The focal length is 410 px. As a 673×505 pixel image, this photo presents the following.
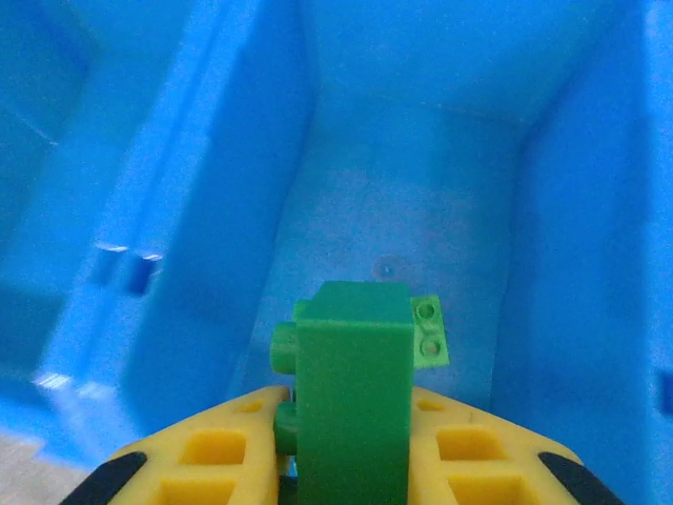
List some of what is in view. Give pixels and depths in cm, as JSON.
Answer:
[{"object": "small green lego", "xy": [428, 331], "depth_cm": 18.7}]

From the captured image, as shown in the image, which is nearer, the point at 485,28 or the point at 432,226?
the point at 485,28

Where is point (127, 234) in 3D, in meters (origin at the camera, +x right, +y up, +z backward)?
(-0.061, 0.006, -0.119)

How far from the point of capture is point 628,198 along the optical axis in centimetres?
13.7

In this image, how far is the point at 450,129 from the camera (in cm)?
24.6

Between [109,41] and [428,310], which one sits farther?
[109,41]

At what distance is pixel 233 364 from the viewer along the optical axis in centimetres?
19.9

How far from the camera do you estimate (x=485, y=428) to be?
6.9 cm

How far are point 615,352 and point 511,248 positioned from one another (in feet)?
0.334

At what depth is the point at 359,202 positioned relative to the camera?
237mm

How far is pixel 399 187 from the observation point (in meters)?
0.239

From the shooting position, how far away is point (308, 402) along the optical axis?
64mm

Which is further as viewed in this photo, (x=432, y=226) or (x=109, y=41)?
(x=109, y=41)

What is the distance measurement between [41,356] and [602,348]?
10.20 inches

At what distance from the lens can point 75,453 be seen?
15.1cm

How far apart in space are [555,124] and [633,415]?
0.471 ft

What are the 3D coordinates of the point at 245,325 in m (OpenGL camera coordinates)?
(-0.046, -0.036, -0.204)

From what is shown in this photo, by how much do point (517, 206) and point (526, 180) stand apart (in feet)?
0.049
